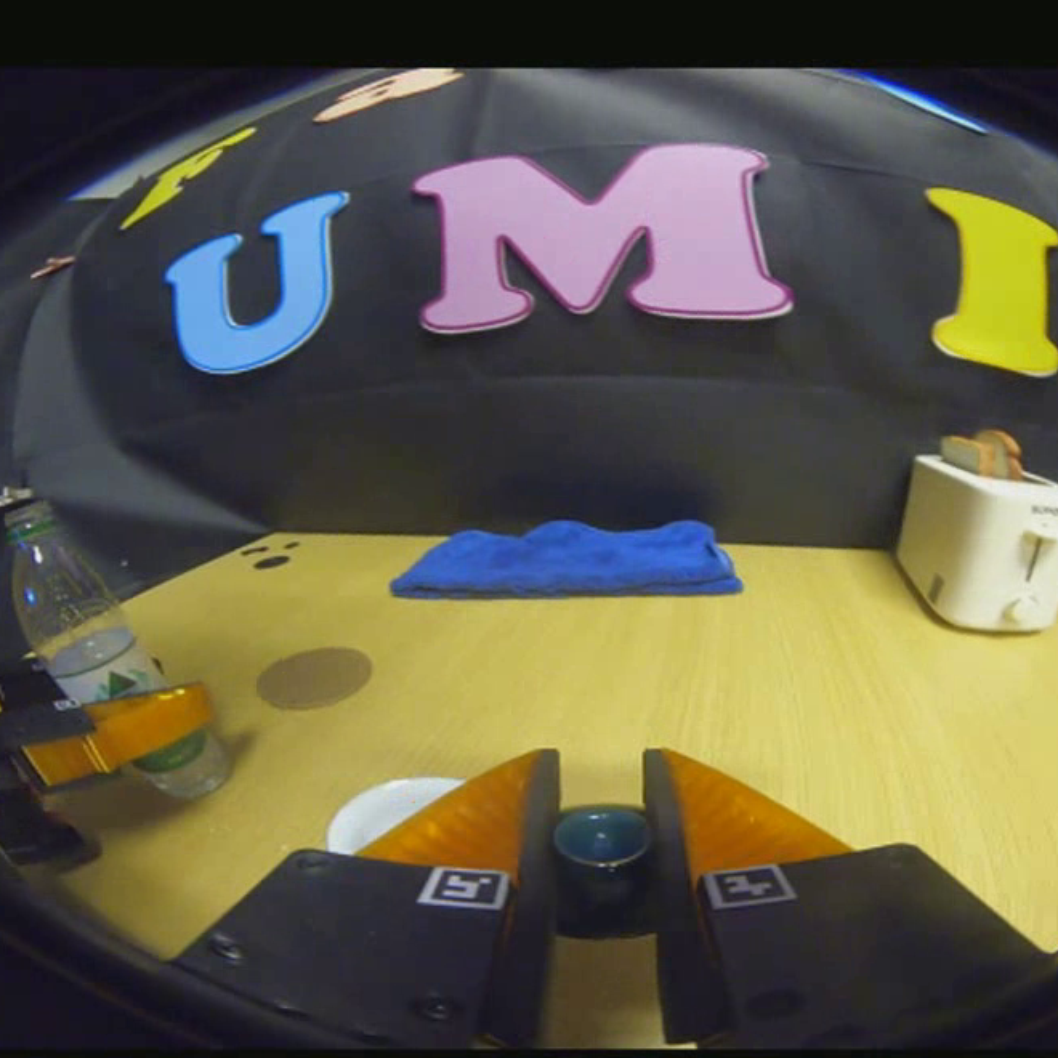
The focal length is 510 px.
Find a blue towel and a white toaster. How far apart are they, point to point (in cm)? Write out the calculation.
Blue towel: at (566, 560), depth ≈ 53.5 cm
White toaster: at (993, 541), depth ≈ 32.3 cm
Offset in the image plane ≈ 35.1 cm
Depth offset = 53.5 − 32.3 = 21.2 cm
Straight-line distance = √(offset in the image plane² + depth offset²) = √(35.1² + 21.2²) = 41.0 cm
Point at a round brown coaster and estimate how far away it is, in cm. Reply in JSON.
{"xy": [314, 677], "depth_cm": 36.2}
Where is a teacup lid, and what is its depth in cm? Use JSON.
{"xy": [600, 837], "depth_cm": 10.2}
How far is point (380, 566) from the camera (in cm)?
57.9
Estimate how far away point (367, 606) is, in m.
0.48
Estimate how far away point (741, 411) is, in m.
0.50
